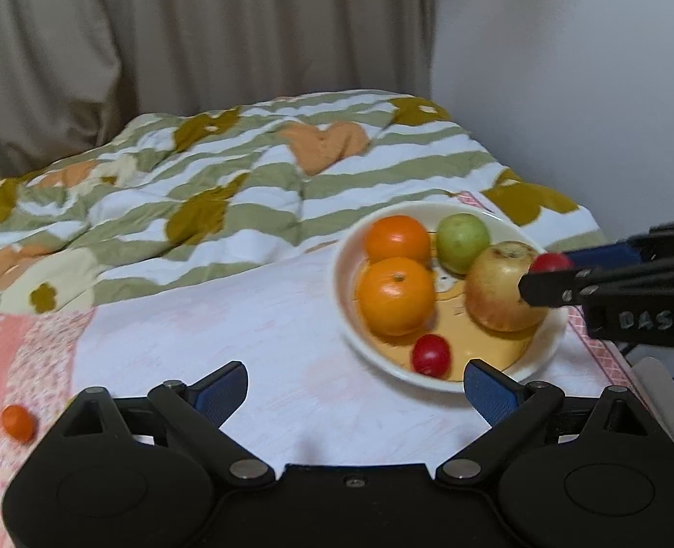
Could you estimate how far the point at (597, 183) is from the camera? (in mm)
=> approx. 657 mm
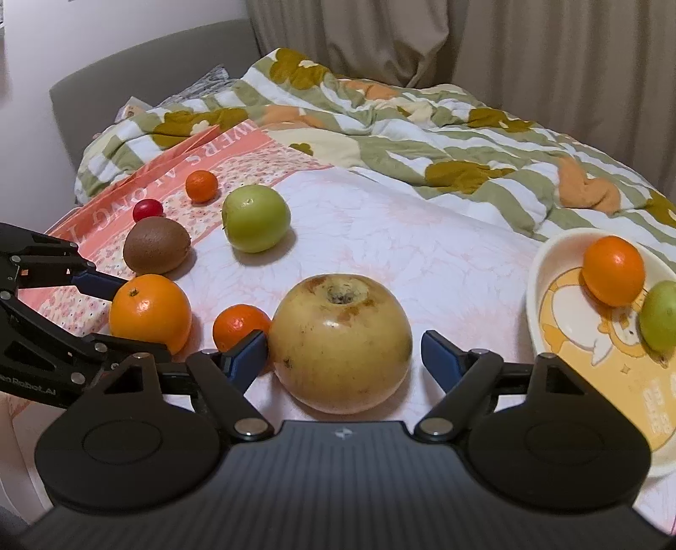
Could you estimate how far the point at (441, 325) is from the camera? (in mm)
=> approx. 193 mm
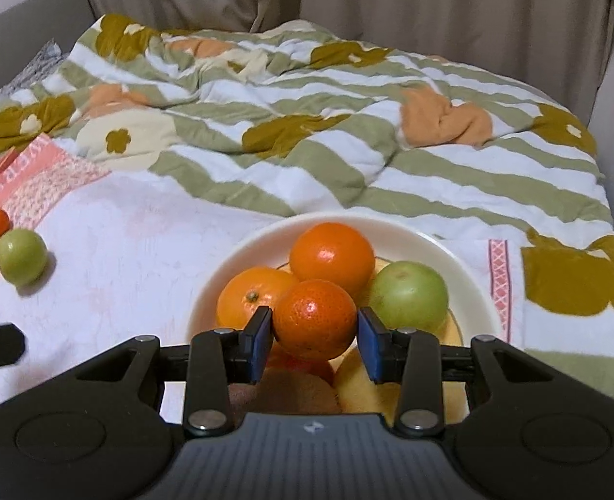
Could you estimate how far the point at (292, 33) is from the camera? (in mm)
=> approx. 1036 mm
